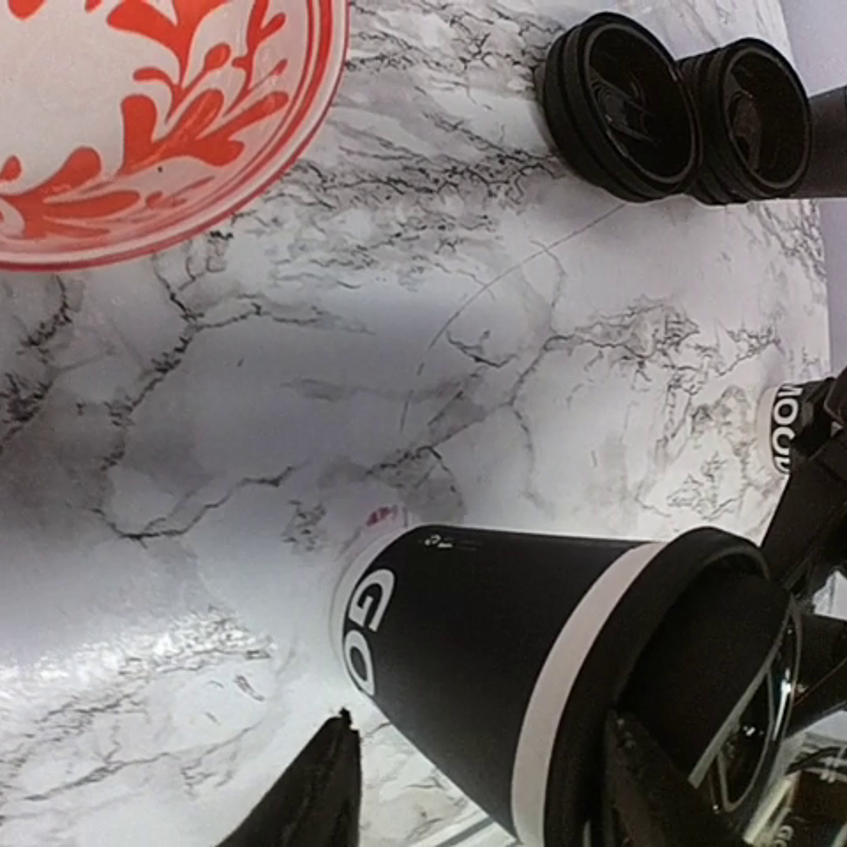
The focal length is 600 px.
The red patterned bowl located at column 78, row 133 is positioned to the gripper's left.
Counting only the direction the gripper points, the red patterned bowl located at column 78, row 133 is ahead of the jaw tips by 6.8 cm.
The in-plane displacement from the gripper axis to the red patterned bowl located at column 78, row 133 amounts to 9.8 cm to the left and 10.8 cm up.
